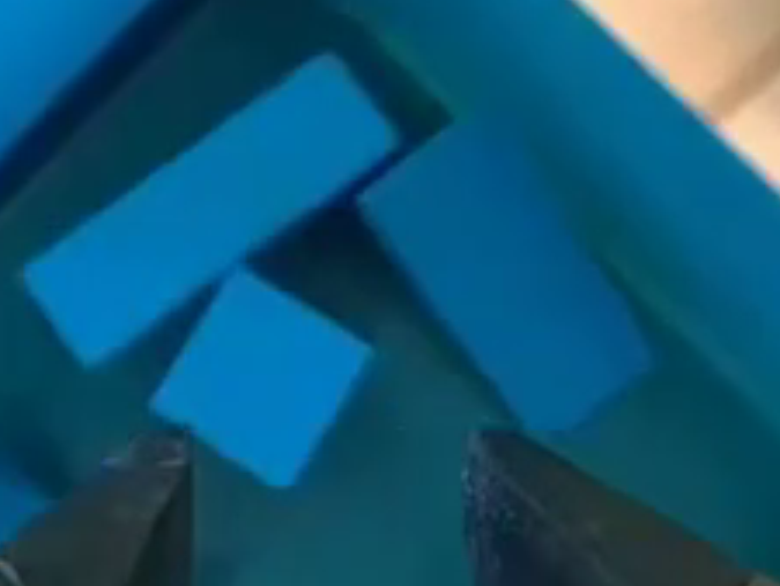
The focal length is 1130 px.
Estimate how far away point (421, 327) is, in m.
0.230
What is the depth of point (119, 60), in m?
0.230
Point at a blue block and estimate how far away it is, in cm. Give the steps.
Location: (275, 168)
Opposite edges: (50, 321), (365, 101)
Apparent span = sqrt((365 - 50)^2 + (321 - 101)^2) = 384 px
True span ≈ 7.4 cm
Distance from the camera = focal length * true span / apparent span = 1130 * 7.4 / 384 = 21.8 cm
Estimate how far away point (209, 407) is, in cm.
20.1
